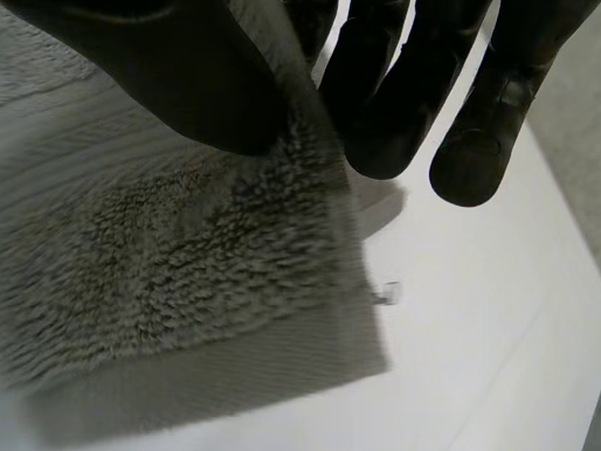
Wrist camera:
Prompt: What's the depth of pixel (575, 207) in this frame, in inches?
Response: About 24.3 in.

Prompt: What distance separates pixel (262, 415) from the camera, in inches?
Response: About 9.0 in.

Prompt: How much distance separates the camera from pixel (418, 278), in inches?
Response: About 13.6 in.

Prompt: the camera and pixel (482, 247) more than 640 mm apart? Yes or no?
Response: No.

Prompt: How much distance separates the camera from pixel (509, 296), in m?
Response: About 0.428 m.

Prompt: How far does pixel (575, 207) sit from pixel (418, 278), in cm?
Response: About 40.3 cm.

